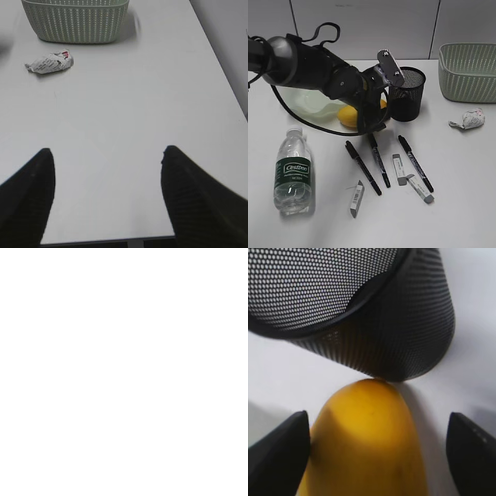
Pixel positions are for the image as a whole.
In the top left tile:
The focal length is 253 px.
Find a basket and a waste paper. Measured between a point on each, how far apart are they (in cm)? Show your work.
Basket: pixel (75, 21), depth ~ 46.4 cm
Waste paper: pixel (50, 63), depth ~ 44.6 cm
Offset across the image ~ 9.1 cm
Depth offset = 46.4 - 44.6 = 1.8 cm
Total distance = sqrt(offset across the image**2 + depth offset**2) = sqrt(9.1**2 + 1.8**2) = 9.3 cm
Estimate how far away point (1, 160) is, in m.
0.354
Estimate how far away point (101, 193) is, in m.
0.331
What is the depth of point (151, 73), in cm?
47.0
